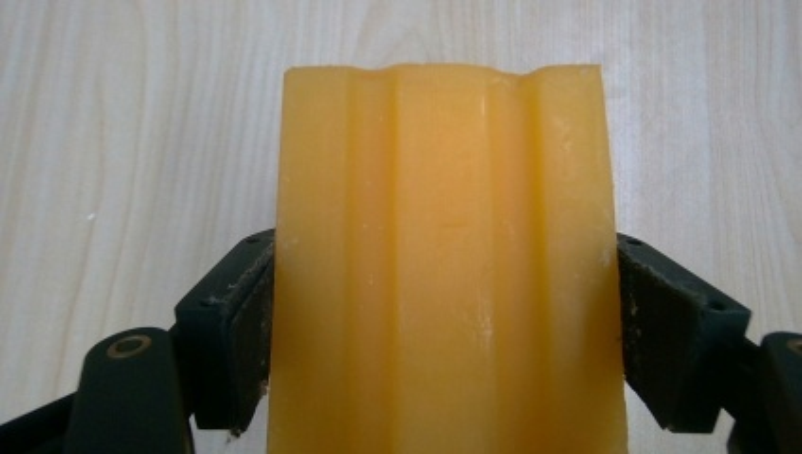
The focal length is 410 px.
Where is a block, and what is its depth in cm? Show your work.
Position in the image: (445, 235)
Edges: (275, 259), (617, 259)
Span in the image = 617 − 275 = 342 px
Actual span ≈ 6.8 cm
Distance from the camera = focal length × actual span ÷ span in the image = 410 × 6.8 ÷ 342 = 8.2 cm
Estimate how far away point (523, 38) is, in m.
0.184
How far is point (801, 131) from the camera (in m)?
0.173
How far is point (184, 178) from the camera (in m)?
0.181
